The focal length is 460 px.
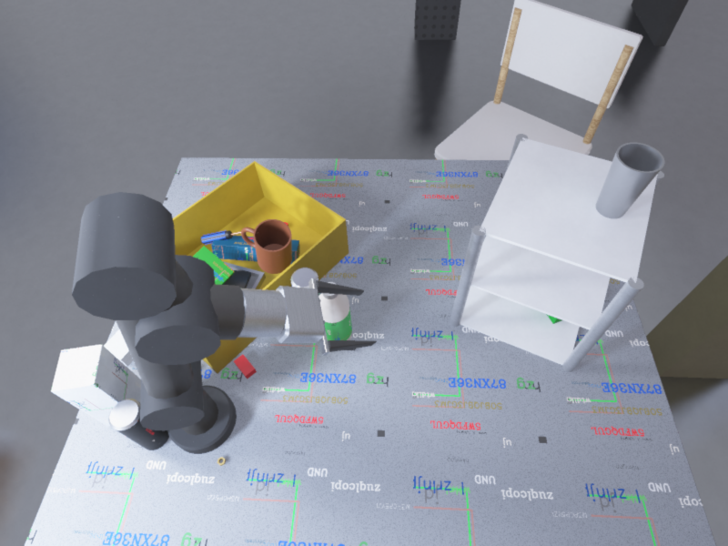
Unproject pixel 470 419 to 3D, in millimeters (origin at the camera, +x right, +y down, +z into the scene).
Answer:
(201, 276, 867)

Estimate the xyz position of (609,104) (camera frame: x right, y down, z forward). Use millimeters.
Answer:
(822, -566, 1548)

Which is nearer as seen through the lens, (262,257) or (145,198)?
(145,198)

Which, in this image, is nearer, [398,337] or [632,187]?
[632,187]

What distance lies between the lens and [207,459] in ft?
2.76

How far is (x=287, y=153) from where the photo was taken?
94.48 inches

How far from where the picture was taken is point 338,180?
1.25 meters

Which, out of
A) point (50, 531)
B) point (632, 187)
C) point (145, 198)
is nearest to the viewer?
point (145, 198)

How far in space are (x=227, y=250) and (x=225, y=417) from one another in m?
0.38

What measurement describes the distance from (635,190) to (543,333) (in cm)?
37.1

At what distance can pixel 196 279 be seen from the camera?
1.793 feet

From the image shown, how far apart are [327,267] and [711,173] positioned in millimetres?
2154

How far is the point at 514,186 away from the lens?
794mm

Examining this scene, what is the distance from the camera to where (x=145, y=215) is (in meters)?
0.47

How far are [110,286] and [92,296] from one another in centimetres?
2.3

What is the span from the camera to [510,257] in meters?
0.89

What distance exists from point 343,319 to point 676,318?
50.42 inches

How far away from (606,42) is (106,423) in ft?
5.53

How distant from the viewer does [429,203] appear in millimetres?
1188

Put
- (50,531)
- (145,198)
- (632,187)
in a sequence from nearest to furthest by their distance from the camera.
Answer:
1. (145,198)
2. (632,187)
3. (50,531)

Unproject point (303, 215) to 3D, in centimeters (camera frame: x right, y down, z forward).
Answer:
(-14.8, -14.1, 112.6)

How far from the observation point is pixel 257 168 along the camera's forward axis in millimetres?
1129

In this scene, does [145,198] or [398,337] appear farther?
[398,337]
